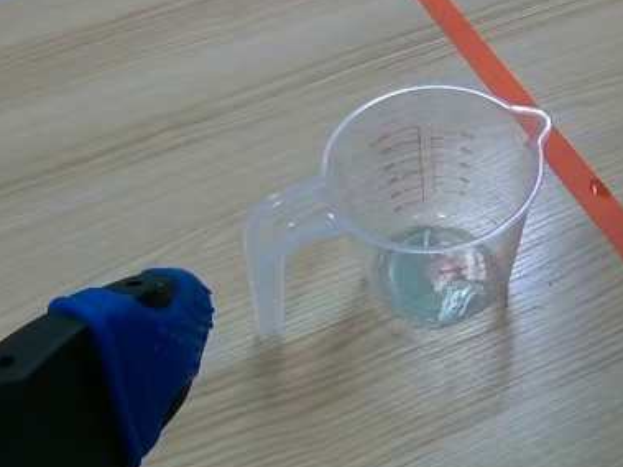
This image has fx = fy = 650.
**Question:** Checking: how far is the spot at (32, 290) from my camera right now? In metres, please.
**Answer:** 0.377 m.

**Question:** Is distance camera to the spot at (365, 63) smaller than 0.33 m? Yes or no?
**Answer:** No.

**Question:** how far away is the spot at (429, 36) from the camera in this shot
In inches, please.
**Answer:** 17.9 in.

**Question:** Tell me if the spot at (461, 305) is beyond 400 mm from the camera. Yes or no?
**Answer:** No.

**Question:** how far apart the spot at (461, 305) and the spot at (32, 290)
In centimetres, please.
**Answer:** 23.6 cm.

